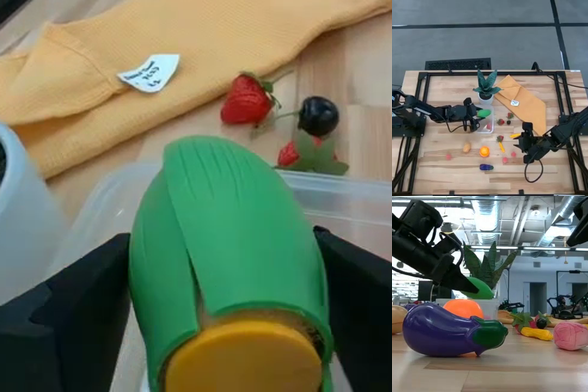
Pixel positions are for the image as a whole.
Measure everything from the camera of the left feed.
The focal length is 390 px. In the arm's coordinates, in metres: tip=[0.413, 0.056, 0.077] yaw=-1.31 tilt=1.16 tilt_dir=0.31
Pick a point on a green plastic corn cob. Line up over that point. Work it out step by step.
Green plastic corn cob: at (228, 264)
Where the gripper would land: (217, 248)
Gap right in the picture ~ 0.002 m
Gap up in the picture ~ -0.022 m
Picture right, in the arm's axes = (cos(yaw), sin(yaw)) = (cos(-1.31), sin(-1.31)) = (0.258, -0.966)
Picture up, in the arm's axes = (-sin(yaw), cos(yaw)) = (0.966, 0.258)
Move = gap right * picture right + gap up * picture up = 0.002 * (0.258, -0.966) + (-0.022) * (0.966, 0.258) = (-0.021, -0.008) m
New position = tip + move = (0.413, 0.056) + (-0.021, -0.008) = (0.392, 0.048) m
Distance to move = sqrt((-0.021)**2 + (-0.008)**2) = 0.022 m
Lined up to begin with (within 0.02 m)? 0.022 >= 0.02, so no
